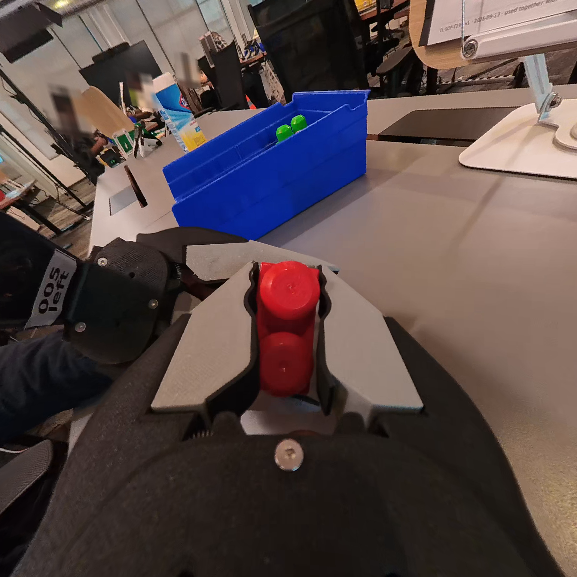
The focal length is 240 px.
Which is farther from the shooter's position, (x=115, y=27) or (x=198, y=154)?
(x=115, y=27)

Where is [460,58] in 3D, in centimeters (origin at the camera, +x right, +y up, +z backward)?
(16.4, 22.0, -23.1)

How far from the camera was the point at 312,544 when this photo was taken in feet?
0.128

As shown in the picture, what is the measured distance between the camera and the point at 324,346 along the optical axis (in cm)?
8.0

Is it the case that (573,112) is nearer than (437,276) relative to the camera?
No

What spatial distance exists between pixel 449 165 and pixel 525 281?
0.203 meters

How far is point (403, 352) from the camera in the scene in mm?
78

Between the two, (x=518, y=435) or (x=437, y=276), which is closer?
(x=518, y=435)

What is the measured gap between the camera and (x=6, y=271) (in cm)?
9.0

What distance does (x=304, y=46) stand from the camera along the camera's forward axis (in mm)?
1023

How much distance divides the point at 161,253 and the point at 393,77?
136.4cm

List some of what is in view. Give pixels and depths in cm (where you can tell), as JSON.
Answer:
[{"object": "grey desk", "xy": [437, 265], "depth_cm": 22.5}, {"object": "green block", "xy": [299, 122]}, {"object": "blue bin", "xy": [265, 187], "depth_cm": 31.1}]

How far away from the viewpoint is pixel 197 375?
0.070m

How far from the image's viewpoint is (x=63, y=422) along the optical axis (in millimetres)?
1304

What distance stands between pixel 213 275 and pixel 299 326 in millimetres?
72

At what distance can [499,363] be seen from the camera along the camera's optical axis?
159 millimetres

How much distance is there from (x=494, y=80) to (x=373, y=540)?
3.310 metres

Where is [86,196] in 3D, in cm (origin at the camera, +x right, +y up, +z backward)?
(-364.1, 166.5, -436.2)
